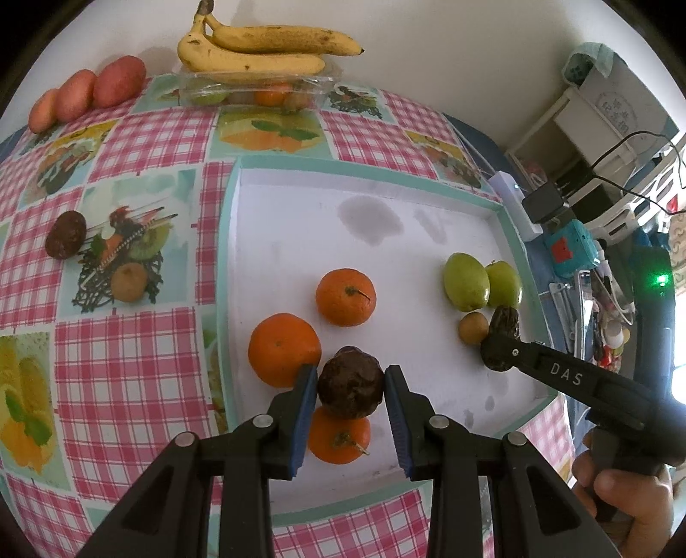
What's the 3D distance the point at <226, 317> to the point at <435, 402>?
Close to 15.5cm.
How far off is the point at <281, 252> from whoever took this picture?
That's 17.5cm.
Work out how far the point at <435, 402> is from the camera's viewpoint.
Roughly 18.0cm.
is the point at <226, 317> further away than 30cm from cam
no
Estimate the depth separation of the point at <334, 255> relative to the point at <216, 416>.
5.9cm.
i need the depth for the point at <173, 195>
It's 16.0cm away.
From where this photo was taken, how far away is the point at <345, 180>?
Looks like 20.4cm.
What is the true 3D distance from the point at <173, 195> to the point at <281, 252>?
Just about 10.4cm.
